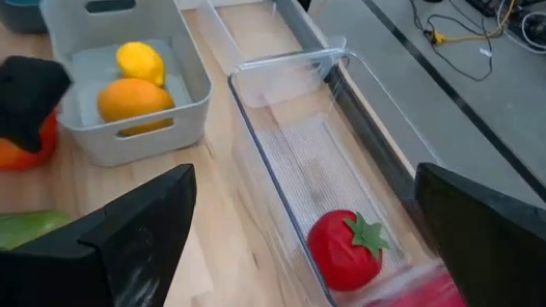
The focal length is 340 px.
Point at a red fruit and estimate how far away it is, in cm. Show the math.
Pixel: (347, 247)
Edges: (315, 264), (382, 230)
Size in the image = sqrt((382 - 315)**2 + (264 - 230)**2) = 75 px
True size ~ 6.6 cm
Distance from the camera = focal length * true size / size in the image = 340 * 6.6 / 75 = 29.9 cm
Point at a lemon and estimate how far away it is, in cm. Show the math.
Pixel: (139, 62)
Edges: (116, 55), (164, 68)
Size in the image = sqrt((164 - 116)**2 + (68 - 55)**2) = 50 px
True size ~ 5.6 cm
Distance from the camera = focal length * true size / size in the image = 340 * 5.6 / 50 = 38.1 cm
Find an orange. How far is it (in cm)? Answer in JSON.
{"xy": [134, 101], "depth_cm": 33.9}
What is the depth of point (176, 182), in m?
0.090
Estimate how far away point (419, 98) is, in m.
1.790
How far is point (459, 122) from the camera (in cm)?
172.3
